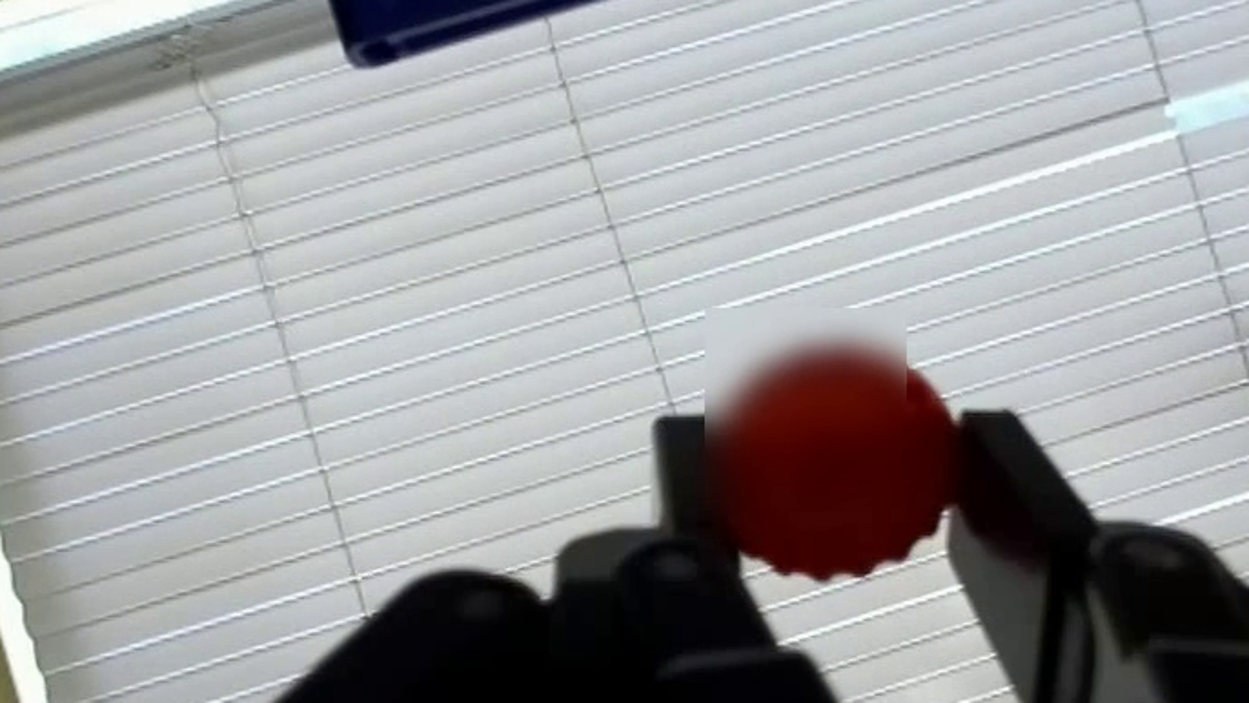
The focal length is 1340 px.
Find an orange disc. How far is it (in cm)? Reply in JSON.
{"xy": [834, 448], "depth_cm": 15.1}
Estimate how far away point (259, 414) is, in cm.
72.9
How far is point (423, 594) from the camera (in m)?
0.119
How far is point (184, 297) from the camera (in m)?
0.729
